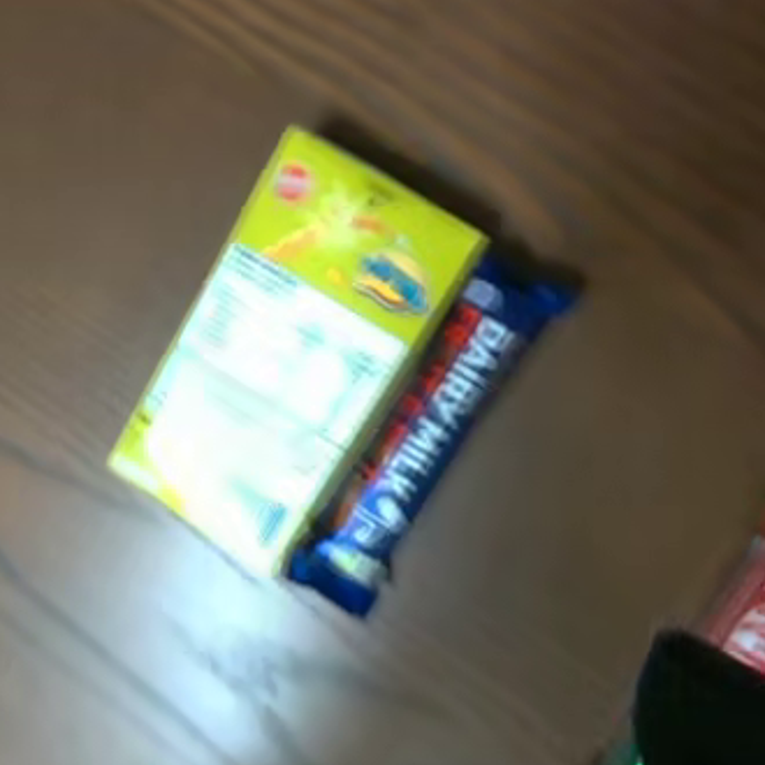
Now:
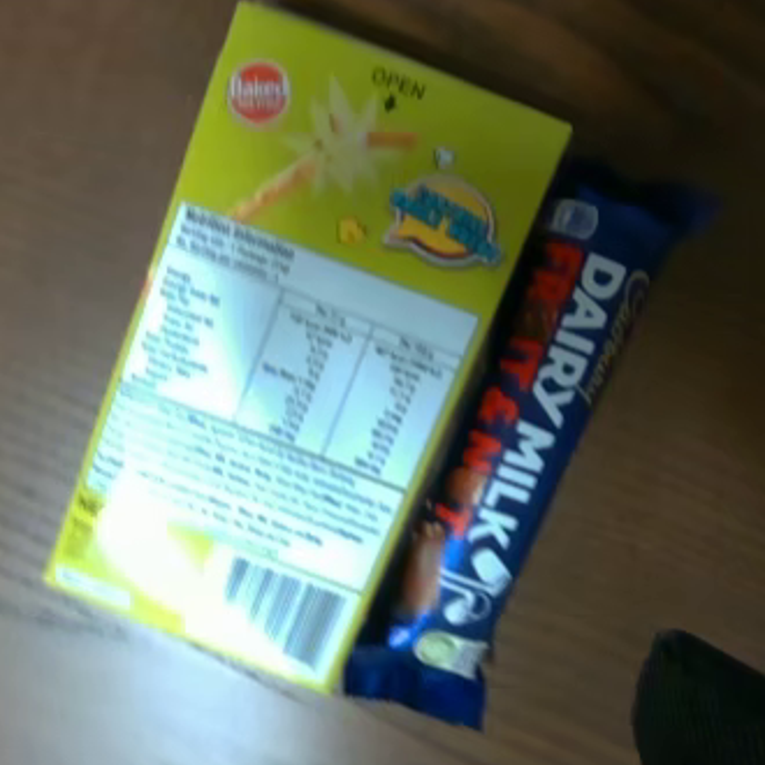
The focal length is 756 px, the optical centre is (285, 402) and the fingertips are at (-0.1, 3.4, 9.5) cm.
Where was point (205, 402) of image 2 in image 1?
[227, 367]
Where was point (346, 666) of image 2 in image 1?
[287, 560]
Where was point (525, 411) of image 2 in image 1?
[426, 410]
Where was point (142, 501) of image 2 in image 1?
[177, 423]
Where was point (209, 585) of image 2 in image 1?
[208, 486]
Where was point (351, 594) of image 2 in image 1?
[296, 510]
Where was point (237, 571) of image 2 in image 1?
[228, 481]
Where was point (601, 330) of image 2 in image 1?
[484, 366]
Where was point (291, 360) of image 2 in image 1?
[284, 351]
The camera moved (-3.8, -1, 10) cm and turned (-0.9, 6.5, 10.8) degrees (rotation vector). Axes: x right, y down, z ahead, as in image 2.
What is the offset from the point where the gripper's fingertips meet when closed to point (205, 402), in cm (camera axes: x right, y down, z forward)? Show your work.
Match in image 1: (227, 367)
Lens distortion: small
With the camera's turn undone = (227, 367) rotated by (0.9, -6.5, -10.8) degrees = (133, 374)
Parallax in x = 133 − 205 = -72 px
Pixels from centre = 133 − 285 = -152 px
Depth = (focal length × move right − pixels from centre × move ahead) ÷ parallax = (756 × (-3.8) − (-152) × 10) ÷ (-72) = (-2872.8 − (-1520)) ÷ (-72) = -1352.8 ÷ (-72) = 18.8 cm
Right of the camera = (x − centre x) × depth ÷ focal length = (205 − 285) × 18.8 ÷ 756 = -2.0 cm
Down from the camera = (y − centre y) × depth ÷ focal length = (402 − 402) × 18.8 ÷ 756 = 0.0 cm
From the fingertips = (right, down, depth) − fingertips = (-2.0, 0.0, 18.8) − (-0.1, 3.4, 9.5) = (-1.9, -3.4, 9.3) cm
Between the fingers? no
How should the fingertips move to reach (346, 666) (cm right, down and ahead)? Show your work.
Match in image 1: (287, 560)
Lens distortion: small
With the camera's turn undone = (287, 560) rotated by (0.9, -6.5, -10.8) degrees = (230, 553)
Parallax in x = 230 − 346 = -116 px
Pixels from centre = 230 − 285 = -55 px
Depth = (focal length × move right − pixels from centre × move ahead) ÷ parallax = (756 × (-3.8) − (-55) × 10) ÷ (-116) = (-2872.8 − (-550)) ÷ (-116) = -2322.8 ÷ (-116) = 20.0 cm
Right of the camera = (x − centre x) × depth ÷ focal length = (346 − 285) × 20.0 ÷ 756 = 1.6 cm
Down from the camera = (y − centre y) × depth ÷ focal length = (666 − 402) × 20.0 ÷ 756 = 7.0 cm
From the fingertips = (right, down, depth) − fingertips = (1.6, 7.0, 20.0) − (-0.1, 3.4, 9.5) = (1.7, 3.6, 10.5) cm
Between the fingers? no
